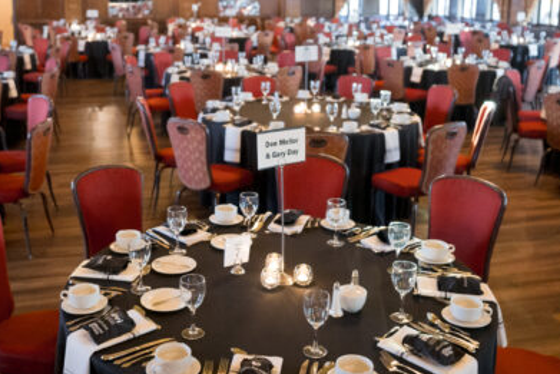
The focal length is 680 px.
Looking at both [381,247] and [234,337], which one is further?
[381,247]

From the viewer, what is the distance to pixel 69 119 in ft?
33.1

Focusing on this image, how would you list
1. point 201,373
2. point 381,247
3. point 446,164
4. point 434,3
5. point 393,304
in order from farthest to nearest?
1. point 434,3
2. point 446,164
3. point 381,247
4. point 393,304
5. point 201,373

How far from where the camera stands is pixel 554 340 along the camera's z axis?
4288 millimetres

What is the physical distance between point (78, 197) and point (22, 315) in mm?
733

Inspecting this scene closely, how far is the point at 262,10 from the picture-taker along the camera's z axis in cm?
1993

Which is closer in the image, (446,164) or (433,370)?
(433,370)

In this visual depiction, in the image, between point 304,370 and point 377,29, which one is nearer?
point 304,370

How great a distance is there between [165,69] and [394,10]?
43.4 ft

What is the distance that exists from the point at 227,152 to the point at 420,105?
16.8 feet

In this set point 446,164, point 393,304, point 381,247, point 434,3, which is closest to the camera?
point 393,304

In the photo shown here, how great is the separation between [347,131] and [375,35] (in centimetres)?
928

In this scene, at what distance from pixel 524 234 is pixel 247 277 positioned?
369 centimetres

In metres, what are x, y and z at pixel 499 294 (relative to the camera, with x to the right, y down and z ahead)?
(1.47, 0.71, 4.82)

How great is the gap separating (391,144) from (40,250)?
300 centimetres

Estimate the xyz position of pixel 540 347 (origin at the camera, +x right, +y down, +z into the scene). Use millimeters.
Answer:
(1502, 916, 4189)

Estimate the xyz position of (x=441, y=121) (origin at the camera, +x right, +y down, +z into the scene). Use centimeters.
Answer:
(166, -70, 711)

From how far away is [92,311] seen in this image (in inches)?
104

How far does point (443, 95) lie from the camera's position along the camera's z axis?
7136 mm

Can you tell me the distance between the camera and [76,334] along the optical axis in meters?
2.45

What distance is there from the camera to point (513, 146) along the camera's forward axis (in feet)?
26.4

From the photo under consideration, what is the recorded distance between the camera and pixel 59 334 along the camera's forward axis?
8.56ft

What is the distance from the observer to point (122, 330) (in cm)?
250
